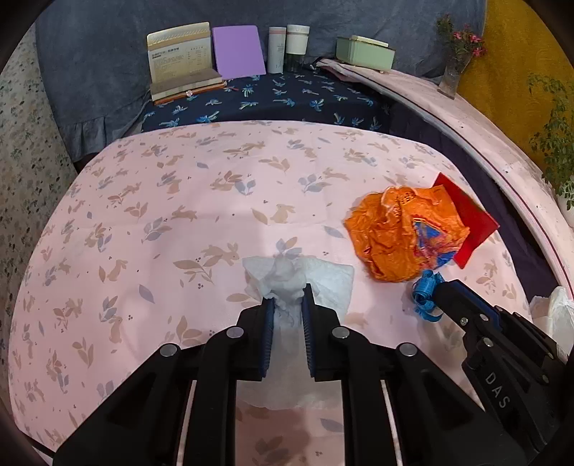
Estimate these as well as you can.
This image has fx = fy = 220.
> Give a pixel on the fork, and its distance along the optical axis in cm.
I'd need a view that shows the fork, and this one doesn't.
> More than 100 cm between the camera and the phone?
I can't find the phone in this picture.
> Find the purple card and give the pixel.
(237, 50)
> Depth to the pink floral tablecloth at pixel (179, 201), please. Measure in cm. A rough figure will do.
The pink floral tablecloth at pixel (179, 201) has a depth from the camera of 20 cm.
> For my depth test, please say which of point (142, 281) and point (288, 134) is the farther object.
Of the pair point (142, 281) and point (288, 134), the one farther out is point (288, 134).
